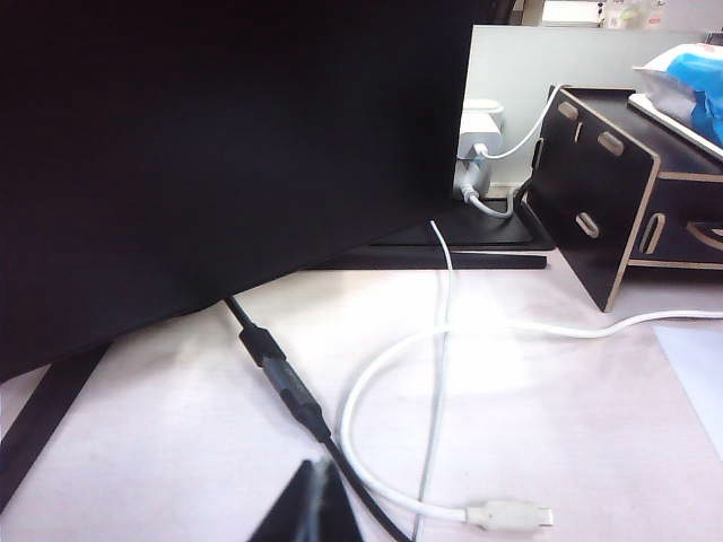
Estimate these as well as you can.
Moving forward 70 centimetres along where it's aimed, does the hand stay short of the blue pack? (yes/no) No
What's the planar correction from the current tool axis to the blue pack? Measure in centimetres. 23.3 to the right and 2.8 up
